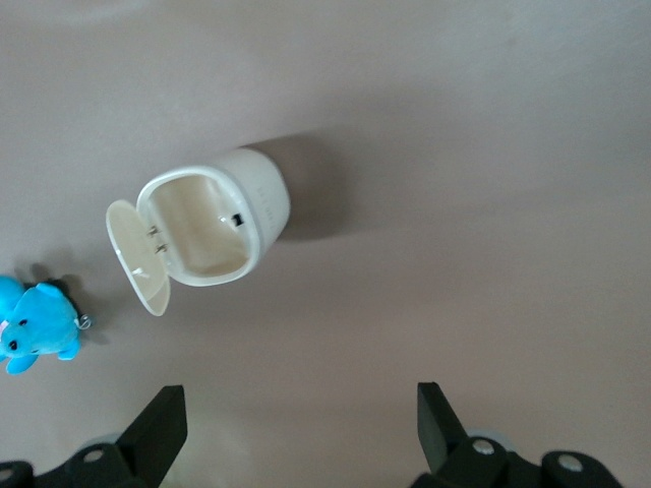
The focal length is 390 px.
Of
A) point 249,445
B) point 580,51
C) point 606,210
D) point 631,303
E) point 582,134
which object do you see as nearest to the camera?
point 580,51

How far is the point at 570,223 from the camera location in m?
0.448

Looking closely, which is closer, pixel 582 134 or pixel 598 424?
pixel 582 134

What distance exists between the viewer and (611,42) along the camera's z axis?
369 mm

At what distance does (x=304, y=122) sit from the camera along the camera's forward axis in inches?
18.46

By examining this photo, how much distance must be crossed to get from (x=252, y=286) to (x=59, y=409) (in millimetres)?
623

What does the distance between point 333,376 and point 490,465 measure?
0.571 m

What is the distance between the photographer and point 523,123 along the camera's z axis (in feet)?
1.366

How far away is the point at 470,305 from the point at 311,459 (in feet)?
1.446

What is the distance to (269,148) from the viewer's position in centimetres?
49.4

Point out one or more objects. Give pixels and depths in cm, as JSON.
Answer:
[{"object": "bin", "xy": [219, 218], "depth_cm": 47.5}]

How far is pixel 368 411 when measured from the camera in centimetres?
64.6

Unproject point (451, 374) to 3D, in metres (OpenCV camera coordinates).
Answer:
(0.179, 0.192, 0.577)

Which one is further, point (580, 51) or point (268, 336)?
point (268, 336)

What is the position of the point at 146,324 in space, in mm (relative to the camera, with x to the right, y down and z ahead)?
(-320, 140, 681)

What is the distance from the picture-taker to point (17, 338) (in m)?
0.601

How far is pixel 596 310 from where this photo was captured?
486mm

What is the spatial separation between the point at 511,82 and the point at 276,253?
356 mm
